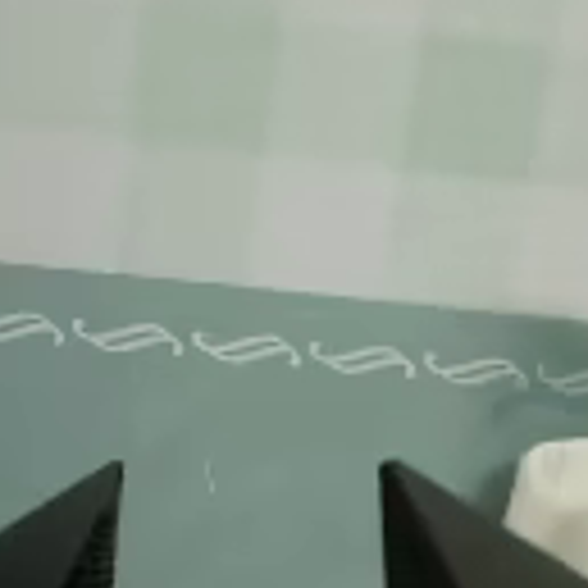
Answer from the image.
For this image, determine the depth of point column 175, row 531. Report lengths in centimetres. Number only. 33.9
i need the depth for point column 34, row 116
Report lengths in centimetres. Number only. 31.2
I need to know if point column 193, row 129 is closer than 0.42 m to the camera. Yes.
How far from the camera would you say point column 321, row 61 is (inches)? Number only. 12.6
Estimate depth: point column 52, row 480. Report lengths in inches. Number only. 13.1
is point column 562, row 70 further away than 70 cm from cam No.
